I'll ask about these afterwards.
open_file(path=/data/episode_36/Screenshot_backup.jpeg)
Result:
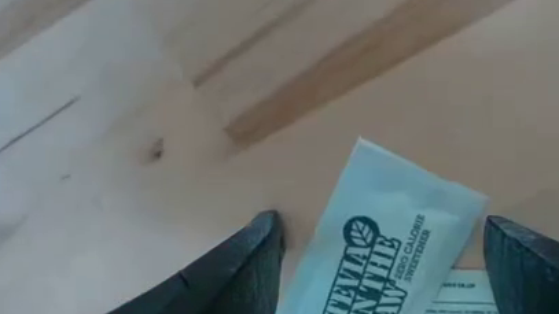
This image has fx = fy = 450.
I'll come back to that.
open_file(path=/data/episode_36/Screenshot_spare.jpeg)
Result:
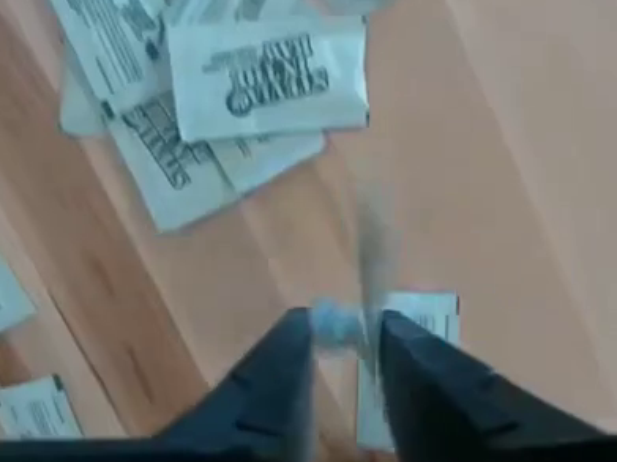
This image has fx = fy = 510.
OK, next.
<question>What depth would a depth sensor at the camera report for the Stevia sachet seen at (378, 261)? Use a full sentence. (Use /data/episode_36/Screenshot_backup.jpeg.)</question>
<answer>The scene depth at the Stevia sachet seen at (378, 261) is 11.0 centimeters.</answer>
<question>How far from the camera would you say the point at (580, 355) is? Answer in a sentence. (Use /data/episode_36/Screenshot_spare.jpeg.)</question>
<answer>The distance between the camera and the point at (580, 355) comes out to 17.2 centimeters.</answer>
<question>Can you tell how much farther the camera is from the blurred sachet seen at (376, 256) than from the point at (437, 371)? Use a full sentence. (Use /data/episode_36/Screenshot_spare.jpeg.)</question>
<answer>Seen from the camera, the blurred sachet seen at (376, 256) lies further off than the point at (437, 371) by about 10.3 centimeters.</answer>
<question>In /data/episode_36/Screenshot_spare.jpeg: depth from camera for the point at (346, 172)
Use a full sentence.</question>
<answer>The distance between the lens and the point at (346, 172) is 17.5 centimeters.</answer>
